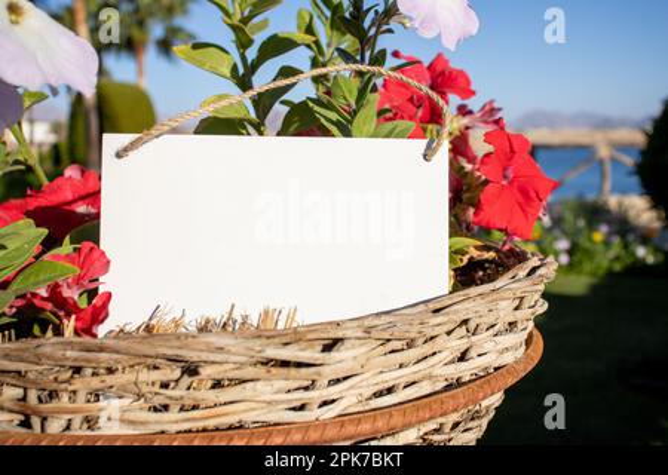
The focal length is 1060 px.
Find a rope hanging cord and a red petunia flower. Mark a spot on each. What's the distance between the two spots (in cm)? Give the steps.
Rope hanging cord: at (288, 82), depth ≈ 60.0 cm
Red petunia flower: at (511, 186), depth ≈ 70.6 cm
Offset across the image ≈ 15.3 cm
Depth offset = 70.6 - 60.0 = 10.6 cm
Total distance = √(offset across the image² + depth offset²) = √(15.3² + 10.6²) = 18.6 cm
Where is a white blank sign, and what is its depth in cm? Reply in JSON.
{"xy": [273, 227], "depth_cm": 60.6}
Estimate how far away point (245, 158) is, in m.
0.604
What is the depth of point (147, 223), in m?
0.605
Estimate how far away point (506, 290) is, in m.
0.592
